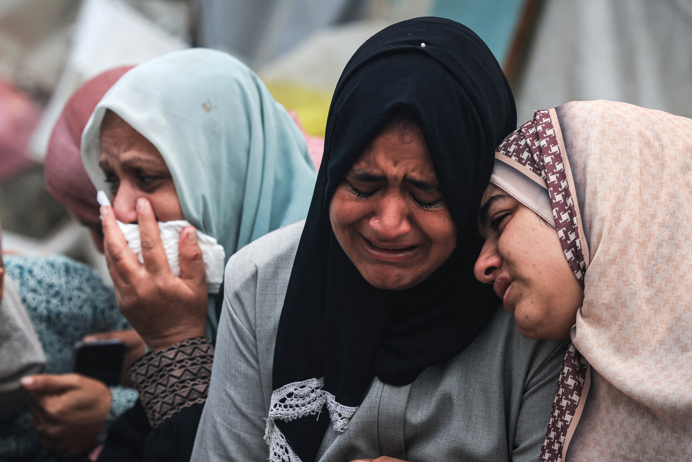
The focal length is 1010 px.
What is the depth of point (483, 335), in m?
0.886
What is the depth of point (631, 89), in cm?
156.5
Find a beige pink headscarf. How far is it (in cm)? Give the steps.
Location: (71, 154)
Opposite edges: (69, 209), (90, 79)
Span in the image = sqrt((90 - 69)^2 + (209 - 79)^2) = 132 px
Actual span: about 16.2 cm
Depth = focal length * actual span / span in the image = 1010 * 16.2 / 132 = 124.0 cm
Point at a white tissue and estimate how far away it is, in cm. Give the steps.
Location: (172, 246)
Opposite edges: (96, 201), (222, 269)
Span in the image = sqrt((222 - 96)^2 + (269 - 201)^2) = 143 px
Actual span: about 15.4 cm
Depth = focal length * actual span / span in the image = 1010 * 15.4 / 143 = 108.8 cm
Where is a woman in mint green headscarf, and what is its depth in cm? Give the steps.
Location: (202, 149)
Opposite edges: (107, 92), (306, 212)
Span in the image = sqrt((306 - 107)^2 + (212 - 92)^2) = 232 px
Actual span: about 25.0 cm
Depth = focal length * actual span / span in the image = 1010 * 25.0 / 232 = 108.8 cm
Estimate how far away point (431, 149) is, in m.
0.812
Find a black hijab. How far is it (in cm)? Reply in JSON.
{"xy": [331, 281], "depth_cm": 90.2}
